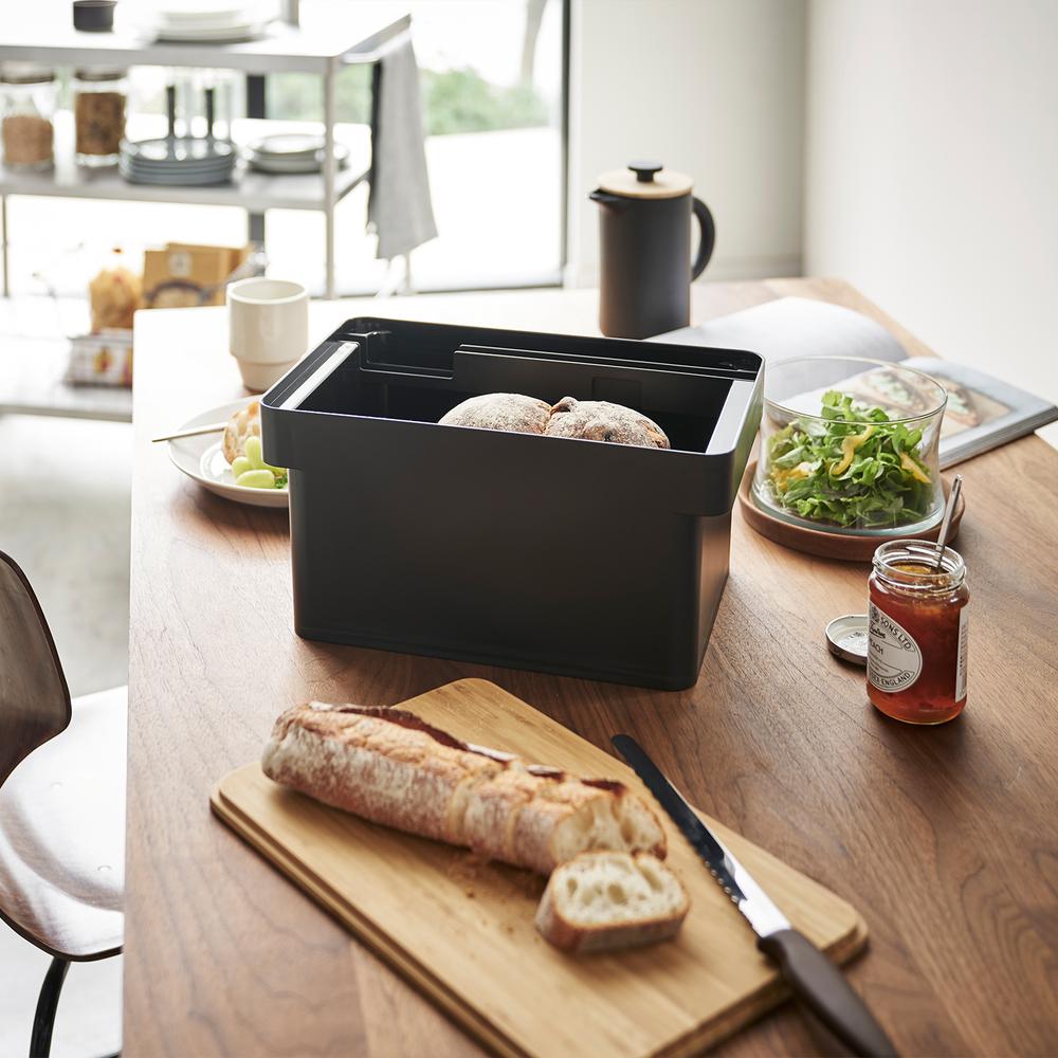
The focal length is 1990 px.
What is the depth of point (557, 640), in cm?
131.2
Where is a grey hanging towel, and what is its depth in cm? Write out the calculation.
Position in the image: (399, 159)
Opposite edges: (397, 47), (399, 254)
Size in the image = √((399 − 397)² + (254 − 47)²) = 207 px
True size ≈ 33.6 cm
Distance = focal length × true size ÷ size in the image = 1990 × 33.6 ÷ 207 = 323.0 cm
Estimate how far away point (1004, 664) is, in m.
1.346
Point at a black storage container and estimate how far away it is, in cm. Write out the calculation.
Position in the image: (511, 500)
Opposite edges: (266, 458), (727, 522)
Size in the image = √((727 − 266)² + (522 − 458)²) = 465 px
True size ≈ 30.6 cm
Distance = focal length × true size ÷ size in the image = 1990 × 30.6 ÷ 465 = 131.0 cm
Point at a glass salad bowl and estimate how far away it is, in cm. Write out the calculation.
Position in the image: (851, 445)
Opposite edges: (764, 407), (942, 488)
Size in the image = √((942 − 764)² + (488 − 407)²) = 196 px
True size ≈ 14.8 cm
Distance = focal length × true size ÷ size in the image = 1990 × 14.8 ÷ 196 = 150.3 cm
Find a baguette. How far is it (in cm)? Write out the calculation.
Position in the image: (452, 787)
Opposite edges: (271, 740), (664, 844)
Size in the image = √((664 − 271)² + (844 − 740)²) = 407 px
True size ≈ 23.3 cm
Distance = focal length × true size ÷ size in the image = 1990 × 23.3 ÷ 407 = 113.9 cm
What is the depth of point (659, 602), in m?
1.279
